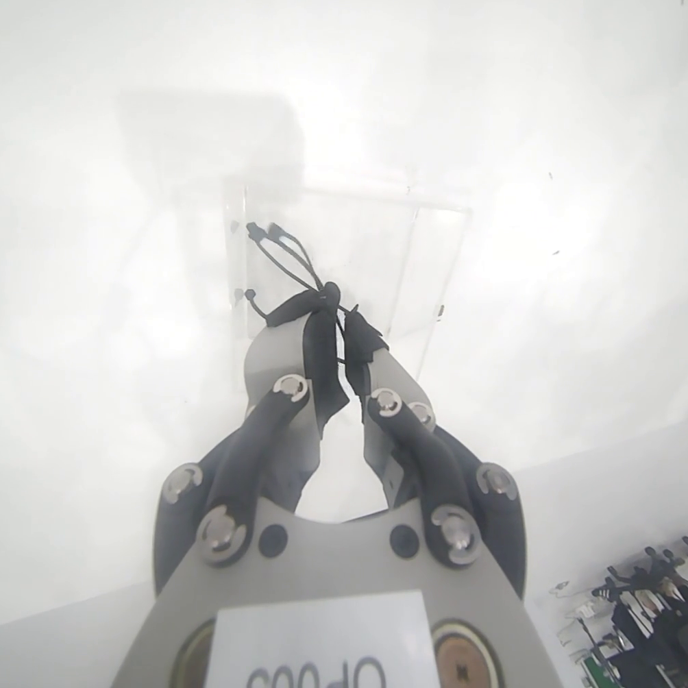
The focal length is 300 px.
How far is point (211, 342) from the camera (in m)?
0.174
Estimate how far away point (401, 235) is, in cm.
16.3
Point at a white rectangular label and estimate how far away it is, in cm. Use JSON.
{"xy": [323, 639], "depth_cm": 4.7}
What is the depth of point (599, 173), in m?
0.165
